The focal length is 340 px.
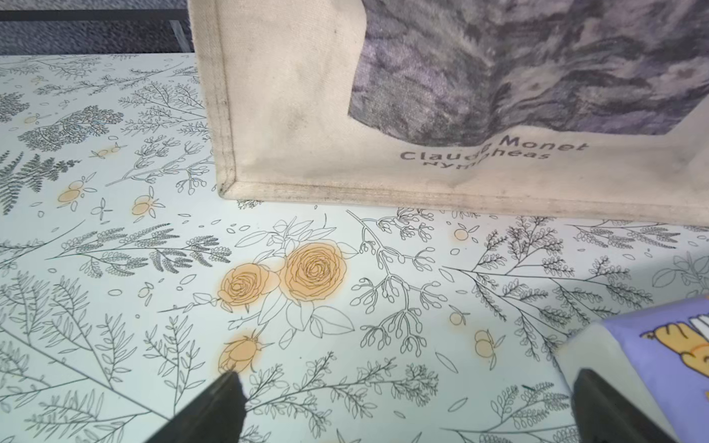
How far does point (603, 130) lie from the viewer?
172 mm

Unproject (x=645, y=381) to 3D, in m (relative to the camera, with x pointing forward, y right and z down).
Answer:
(0.106, 0.100, 0.051)

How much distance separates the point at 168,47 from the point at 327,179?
344mm

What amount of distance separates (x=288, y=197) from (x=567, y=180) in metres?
0.203

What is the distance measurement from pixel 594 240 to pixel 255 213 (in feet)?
0.755

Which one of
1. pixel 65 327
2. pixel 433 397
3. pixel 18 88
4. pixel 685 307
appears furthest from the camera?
pixel 18 88

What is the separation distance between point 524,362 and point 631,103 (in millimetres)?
139

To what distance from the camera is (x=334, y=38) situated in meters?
0.175

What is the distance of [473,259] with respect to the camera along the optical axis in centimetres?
20.7

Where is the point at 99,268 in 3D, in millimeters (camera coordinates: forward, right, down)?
(237, -155, 26)

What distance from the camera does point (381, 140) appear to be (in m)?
0.209

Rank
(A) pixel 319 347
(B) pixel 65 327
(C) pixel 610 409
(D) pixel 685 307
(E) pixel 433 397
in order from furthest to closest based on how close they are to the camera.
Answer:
(B) pixel 65 327, (A) pixel 319 347, (E) pixel 433 397, (D) pixel 685 307, (C) pixel 610 409

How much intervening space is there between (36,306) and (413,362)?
0.218 m

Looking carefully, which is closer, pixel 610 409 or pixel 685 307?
pixel 610 409

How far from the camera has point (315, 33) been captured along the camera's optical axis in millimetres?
178

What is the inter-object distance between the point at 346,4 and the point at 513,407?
7.79 inches

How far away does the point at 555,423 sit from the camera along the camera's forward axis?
0.151 meters

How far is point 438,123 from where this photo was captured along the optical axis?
170 millimetres

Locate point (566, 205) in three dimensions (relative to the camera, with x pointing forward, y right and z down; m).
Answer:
(0.219, 0.149, -0.010)

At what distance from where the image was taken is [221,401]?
0.302 ft

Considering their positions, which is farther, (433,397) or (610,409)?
(433,397)

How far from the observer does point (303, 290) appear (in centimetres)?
20.9
